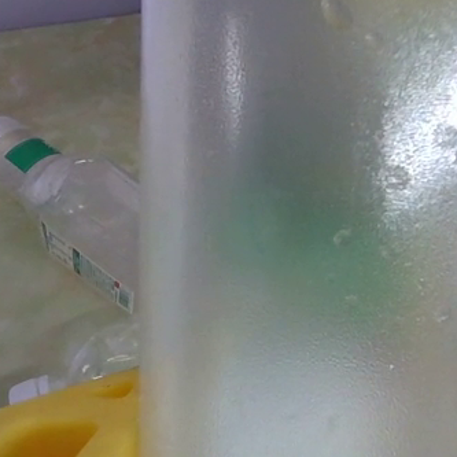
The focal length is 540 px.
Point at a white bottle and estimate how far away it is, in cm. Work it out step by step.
Position in the image: (81, 198)
Endpoints: (41, 236), (99, 158)
Apparent size = sqrt((99 - 41)^2 + (236 - 158)^2) = 97 px
Actual size ≈ 5.8 cm
Depth = focal length * actual size / apparent size = 540 * 5.8 / 97 = 32.3 cm
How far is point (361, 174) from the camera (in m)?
0.062
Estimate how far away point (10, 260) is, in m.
0.332
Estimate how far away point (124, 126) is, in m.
0.434
